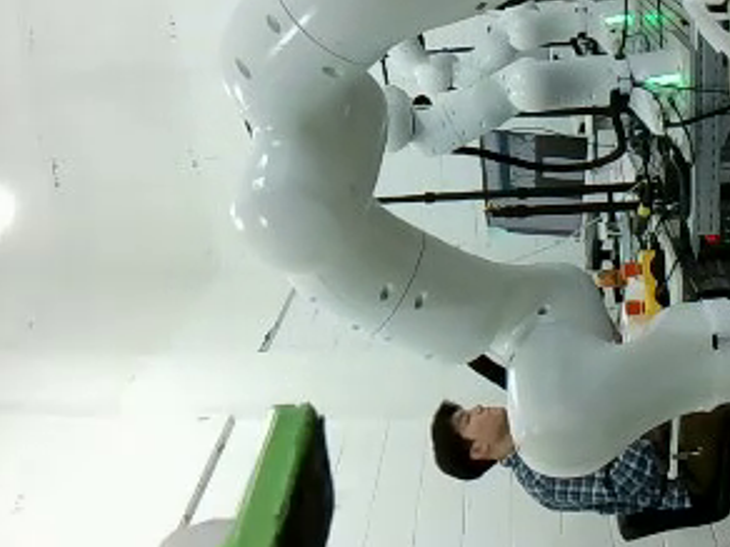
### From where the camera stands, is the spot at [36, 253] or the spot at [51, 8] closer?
The spot at [51, 8].

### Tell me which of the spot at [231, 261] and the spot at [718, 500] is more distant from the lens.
The spot at [231, 261].

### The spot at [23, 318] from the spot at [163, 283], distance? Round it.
0.9m.

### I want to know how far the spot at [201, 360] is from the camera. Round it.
4.5m.

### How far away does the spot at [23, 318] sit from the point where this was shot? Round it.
5.0m.

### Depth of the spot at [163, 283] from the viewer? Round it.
5.4m.

